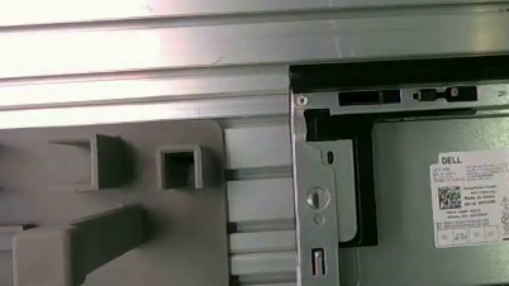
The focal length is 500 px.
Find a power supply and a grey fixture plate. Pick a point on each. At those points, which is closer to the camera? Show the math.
Power supply: at (491, 214), depth ~ 22.5 cm
Grey fixture plate: at (61, 176), depth ~ 37.0 cm
Comparison: 22.5 < 37.0
Closer to the camera: power supply
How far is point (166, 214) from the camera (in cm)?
37.3
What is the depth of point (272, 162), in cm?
38.0
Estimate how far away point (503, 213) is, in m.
0.225
